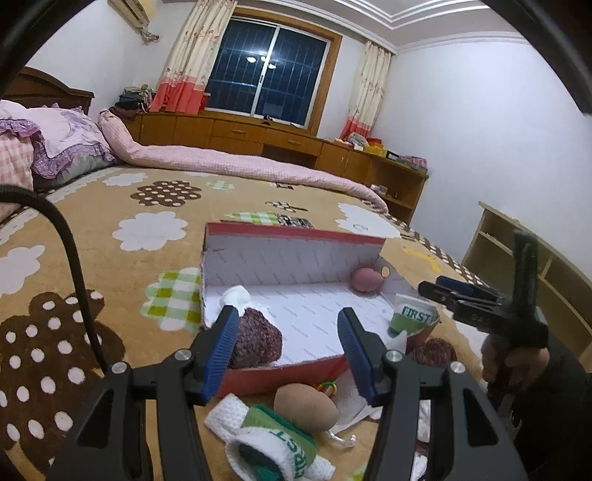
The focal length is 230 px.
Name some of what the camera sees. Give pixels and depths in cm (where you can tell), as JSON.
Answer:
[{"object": "shelf", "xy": [501, 261]}, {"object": "pink sponge", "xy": [365, 279], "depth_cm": 33.2}, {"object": "tan sponge", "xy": [305, 407], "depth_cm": 13.3}, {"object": "white sock", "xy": [235, 296], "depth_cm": 22.9}, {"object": "shallow red-edged cardboard box", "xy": [296, 237], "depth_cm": 29.5}]

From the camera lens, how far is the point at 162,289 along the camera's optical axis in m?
0.258

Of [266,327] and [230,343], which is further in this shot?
[266,327]

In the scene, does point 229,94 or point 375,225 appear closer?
point 375,225

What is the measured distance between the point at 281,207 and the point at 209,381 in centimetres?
61.8

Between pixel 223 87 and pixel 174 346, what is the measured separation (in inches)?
113.64

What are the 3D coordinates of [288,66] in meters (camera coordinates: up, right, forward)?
(2.337, 0.036, 2.115)

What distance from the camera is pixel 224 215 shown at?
52.2 cm

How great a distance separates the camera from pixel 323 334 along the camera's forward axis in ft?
0.827

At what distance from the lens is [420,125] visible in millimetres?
1719

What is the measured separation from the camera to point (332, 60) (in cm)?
201.2

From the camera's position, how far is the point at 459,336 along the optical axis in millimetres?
284

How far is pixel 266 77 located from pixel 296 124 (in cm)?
74.2

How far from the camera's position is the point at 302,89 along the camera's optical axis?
2313 millimetres

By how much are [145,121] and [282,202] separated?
1.969 m

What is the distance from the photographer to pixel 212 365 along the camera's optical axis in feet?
0.246

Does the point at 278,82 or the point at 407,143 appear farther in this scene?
the point at 278,82

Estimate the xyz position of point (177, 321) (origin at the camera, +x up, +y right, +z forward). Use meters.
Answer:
(-0.075, -0.118, 0.220)
